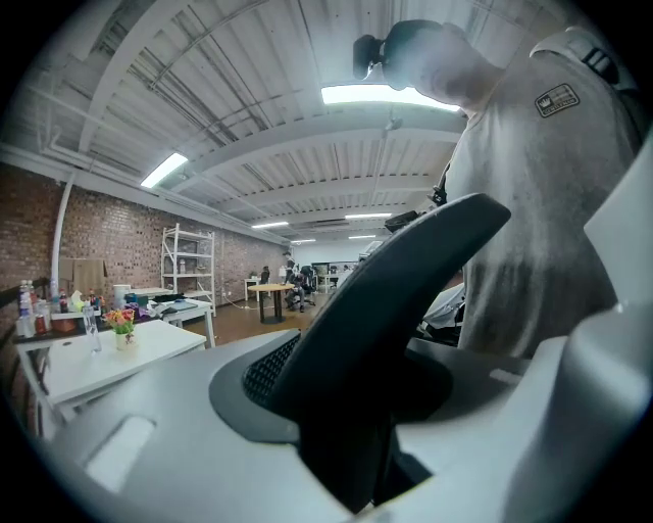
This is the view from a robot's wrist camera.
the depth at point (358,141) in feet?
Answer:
Roughly 6.5 ft
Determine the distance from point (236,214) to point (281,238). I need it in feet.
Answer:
Roughly 5.2 ft
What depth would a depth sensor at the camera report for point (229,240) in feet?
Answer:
Roughly 14.2 ft
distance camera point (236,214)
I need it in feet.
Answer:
Roughly 13.7 ft
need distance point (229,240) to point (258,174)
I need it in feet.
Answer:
Roughly 8.7 ft
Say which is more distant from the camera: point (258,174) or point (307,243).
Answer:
Point (307,243)
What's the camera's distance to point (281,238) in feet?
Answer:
Roughly 15.9 ft
